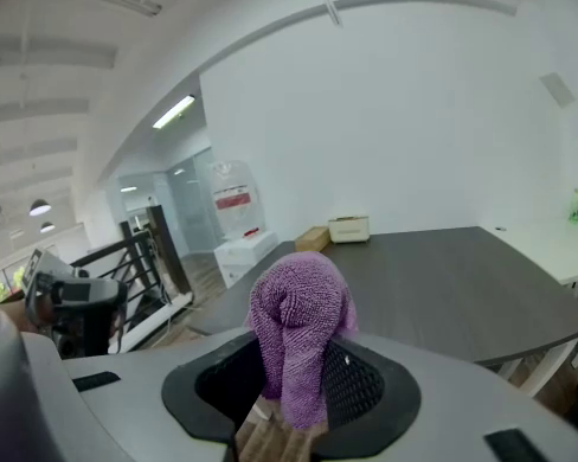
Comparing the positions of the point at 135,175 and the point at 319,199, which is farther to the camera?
the point at 135,175

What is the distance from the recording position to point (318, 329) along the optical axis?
0.080 metres

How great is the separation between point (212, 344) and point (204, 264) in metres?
3.844

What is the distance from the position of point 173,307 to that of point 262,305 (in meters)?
2.571

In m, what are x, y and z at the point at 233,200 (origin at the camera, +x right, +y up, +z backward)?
(-0.305, 0.169, -0.962)

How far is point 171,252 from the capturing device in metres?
2.035

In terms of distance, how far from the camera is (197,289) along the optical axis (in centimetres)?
247.3

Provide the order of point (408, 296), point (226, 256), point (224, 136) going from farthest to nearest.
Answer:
point (224, 136) > point (226, 256) > point (408, 296)

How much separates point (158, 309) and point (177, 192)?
113.30 inches

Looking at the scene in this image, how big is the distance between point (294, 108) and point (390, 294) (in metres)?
1.044

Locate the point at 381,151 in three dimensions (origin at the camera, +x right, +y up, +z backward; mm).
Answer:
(481, 420, -827)

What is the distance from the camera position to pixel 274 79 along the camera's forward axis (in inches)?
35.75

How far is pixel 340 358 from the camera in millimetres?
72

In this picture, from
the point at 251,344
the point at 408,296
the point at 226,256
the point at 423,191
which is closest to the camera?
the point at 251,344

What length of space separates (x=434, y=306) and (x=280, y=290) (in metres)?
0.509

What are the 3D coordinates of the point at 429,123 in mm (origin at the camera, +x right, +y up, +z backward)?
(705, 551, -688)

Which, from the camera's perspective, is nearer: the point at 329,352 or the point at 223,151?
the point at 329,352

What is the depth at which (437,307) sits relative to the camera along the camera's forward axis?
35.9cm

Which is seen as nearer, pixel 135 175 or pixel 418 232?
pixel 418 232

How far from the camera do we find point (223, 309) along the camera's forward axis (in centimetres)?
57.5

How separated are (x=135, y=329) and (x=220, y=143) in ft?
7.823

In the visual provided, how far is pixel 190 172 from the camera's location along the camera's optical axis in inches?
138.24

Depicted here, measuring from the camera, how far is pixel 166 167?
367.7cm
